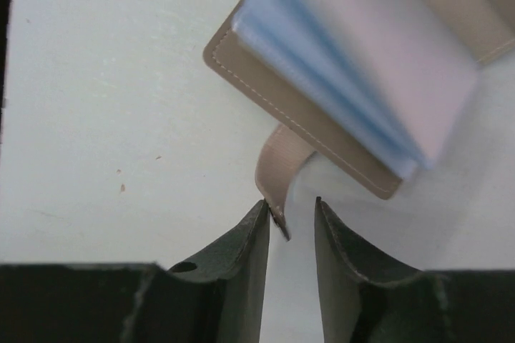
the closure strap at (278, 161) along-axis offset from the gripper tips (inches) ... 0.8
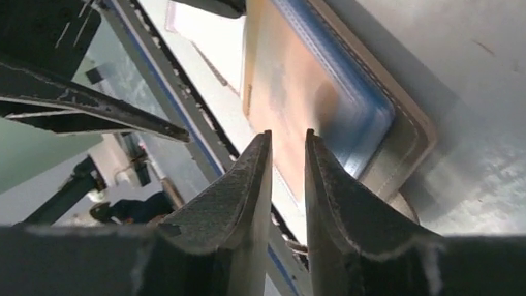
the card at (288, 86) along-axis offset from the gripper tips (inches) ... 0.9
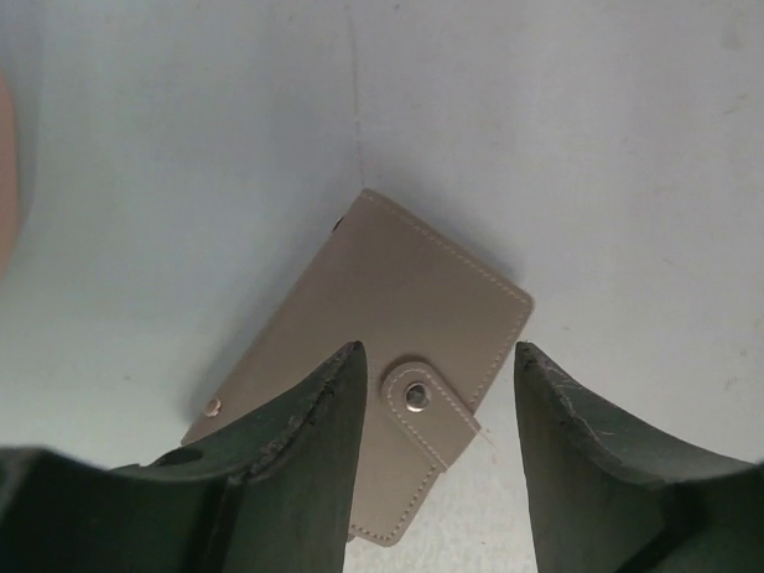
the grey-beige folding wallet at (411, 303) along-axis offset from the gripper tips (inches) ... 1.3
